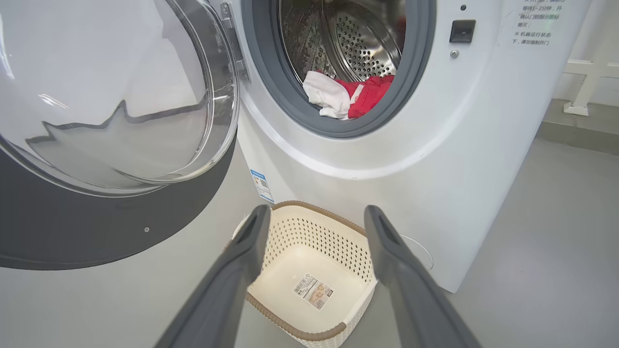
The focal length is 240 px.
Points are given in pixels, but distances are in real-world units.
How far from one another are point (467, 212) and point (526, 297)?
0.985ft

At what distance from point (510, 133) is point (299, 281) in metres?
0.474

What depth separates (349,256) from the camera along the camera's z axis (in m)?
0.528

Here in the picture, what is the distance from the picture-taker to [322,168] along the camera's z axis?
493 millimetres

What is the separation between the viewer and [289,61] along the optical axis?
0.502 metres

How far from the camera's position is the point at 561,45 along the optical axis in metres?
0.186

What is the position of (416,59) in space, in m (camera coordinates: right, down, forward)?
(0.129, -0.161, 0.279)

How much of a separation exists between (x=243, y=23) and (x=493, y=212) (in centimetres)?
50.4

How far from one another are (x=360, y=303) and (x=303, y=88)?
428 millimetres

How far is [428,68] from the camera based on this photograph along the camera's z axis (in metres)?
0.280

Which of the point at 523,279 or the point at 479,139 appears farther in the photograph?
the point at 523,279

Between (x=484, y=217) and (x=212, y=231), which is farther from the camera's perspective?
(x=212, y=231)

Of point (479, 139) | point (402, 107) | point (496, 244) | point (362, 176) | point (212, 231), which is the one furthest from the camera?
point (212, 231)

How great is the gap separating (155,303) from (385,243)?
678mm

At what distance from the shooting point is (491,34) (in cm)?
22.0

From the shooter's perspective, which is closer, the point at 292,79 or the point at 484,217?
the point at 484,217

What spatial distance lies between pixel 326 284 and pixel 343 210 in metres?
0.175

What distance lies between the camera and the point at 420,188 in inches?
14.20

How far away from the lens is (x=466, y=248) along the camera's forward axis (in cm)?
37.1

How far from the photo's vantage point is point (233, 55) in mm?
451

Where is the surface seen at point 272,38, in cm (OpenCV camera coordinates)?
(-7.0, -30.3, 45.9)

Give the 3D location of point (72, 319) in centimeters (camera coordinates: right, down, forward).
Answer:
(-59.3, 31.6, 56.6)

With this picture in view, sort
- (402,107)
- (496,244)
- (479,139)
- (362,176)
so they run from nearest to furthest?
(479,139), (402,107), (362,176), (496,244)
